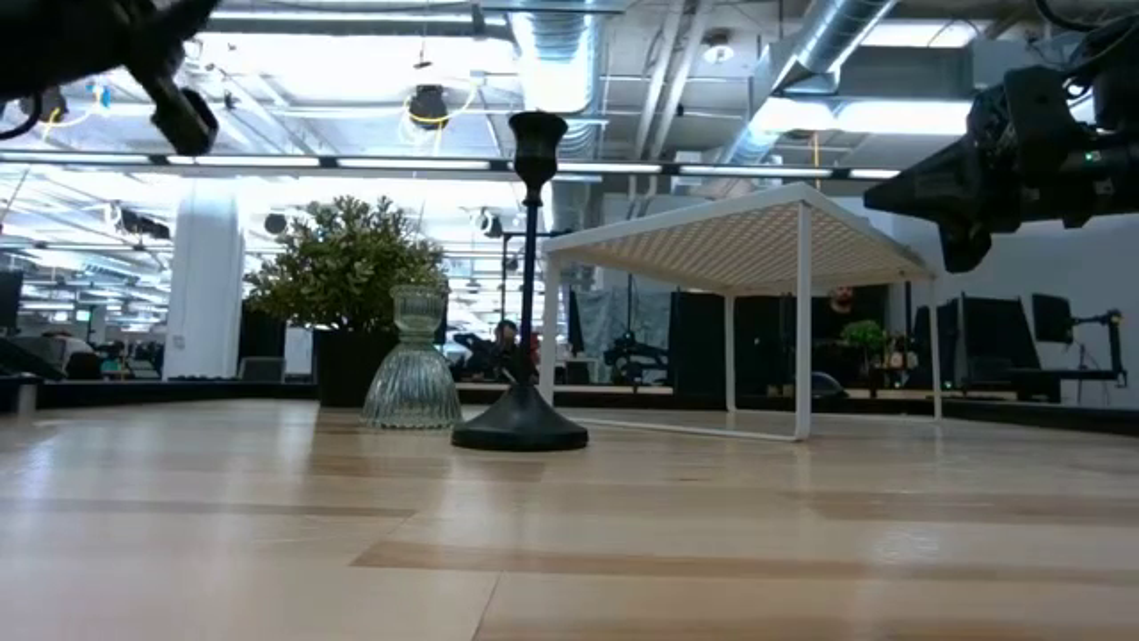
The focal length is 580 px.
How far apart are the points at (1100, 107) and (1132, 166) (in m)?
0.060
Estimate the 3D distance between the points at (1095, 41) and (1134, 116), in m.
0.064
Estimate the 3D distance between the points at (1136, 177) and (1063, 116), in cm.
9.5
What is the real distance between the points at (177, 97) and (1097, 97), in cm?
65.4
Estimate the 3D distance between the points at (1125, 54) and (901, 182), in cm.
15.7
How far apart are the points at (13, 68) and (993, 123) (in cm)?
66.4
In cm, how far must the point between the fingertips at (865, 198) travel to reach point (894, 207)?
2.3
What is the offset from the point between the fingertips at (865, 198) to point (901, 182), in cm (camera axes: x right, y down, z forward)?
1.9, -0.9, -1.6
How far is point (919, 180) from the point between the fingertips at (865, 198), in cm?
3.8
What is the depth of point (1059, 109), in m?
0.346
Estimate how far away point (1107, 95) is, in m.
0.409
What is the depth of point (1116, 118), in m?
0.416
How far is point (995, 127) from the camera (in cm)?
44.4
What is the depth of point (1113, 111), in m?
0.416
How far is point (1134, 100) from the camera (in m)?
0.394
